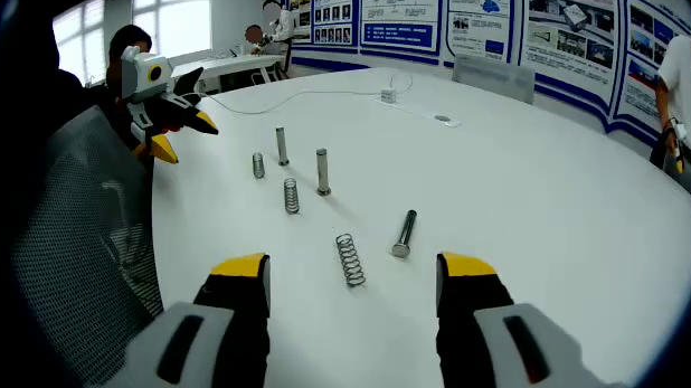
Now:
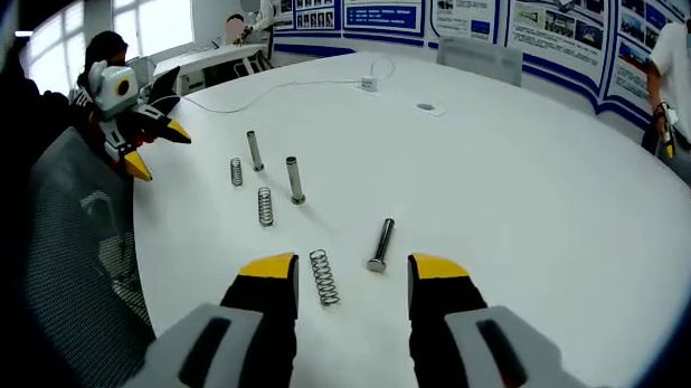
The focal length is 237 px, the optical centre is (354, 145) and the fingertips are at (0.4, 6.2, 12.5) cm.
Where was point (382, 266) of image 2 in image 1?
[407, 251]
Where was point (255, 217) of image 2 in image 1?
[280, 205]
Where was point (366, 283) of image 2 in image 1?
[390, 267]
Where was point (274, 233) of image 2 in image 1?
[299, 220]
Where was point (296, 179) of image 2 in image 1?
[324, 172]
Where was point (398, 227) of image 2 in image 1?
[419, 218]
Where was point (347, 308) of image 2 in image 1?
[372, 289]
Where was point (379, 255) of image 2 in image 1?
[403, 241]
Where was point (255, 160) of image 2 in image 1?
[281, 155]
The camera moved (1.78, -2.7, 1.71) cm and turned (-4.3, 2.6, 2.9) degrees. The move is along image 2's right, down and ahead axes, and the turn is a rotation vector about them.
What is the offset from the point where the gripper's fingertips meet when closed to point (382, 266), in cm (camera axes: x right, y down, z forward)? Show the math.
In image 1: (407, 251)
Lens distortion: too large to triangulate
Depth by eye ≈ 18.4 cm
Right of the camera ≈ 2.5 cm
Down from the camera ≈ 10.5 cm
Offset = (right, down, depth) - fingertips = (2.5, 10.5, 18.4) - (0.4, 6.2, 12.5) = (2.1, 4.3, 5.9) cm
If I closed now, would that point be between the fingertips? no
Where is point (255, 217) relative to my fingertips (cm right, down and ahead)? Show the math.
In image 1: (280, 205)
Lens distortion: too large to triangulate
Depth by eye ≈ 24.3 cm
Right of the camera ≈ -11.2 cm
Down from the camera ≈ 8.2 cm
Offset = (right, down, depth) - fingertips = (-11.2, 8.2, 24.3) - (0.4, 6.2, 12.5) = (-11.6, 2.0, 11.8) cm
If I closed now, would that point be between the fingertips? no
